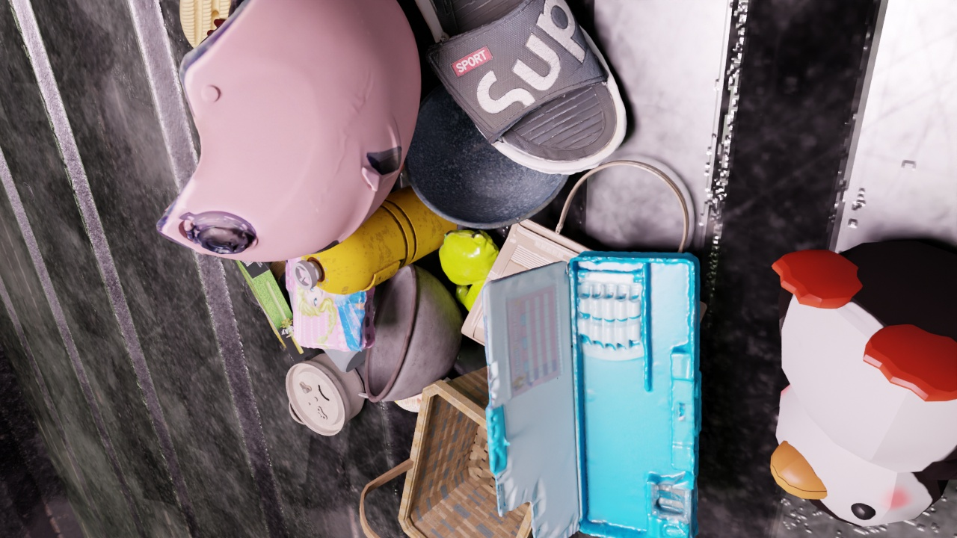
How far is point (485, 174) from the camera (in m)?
0.534
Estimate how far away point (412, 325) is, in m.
0.665
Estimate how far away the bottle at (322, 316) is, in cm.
84.9
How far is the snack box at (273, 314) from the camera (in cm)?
88.1
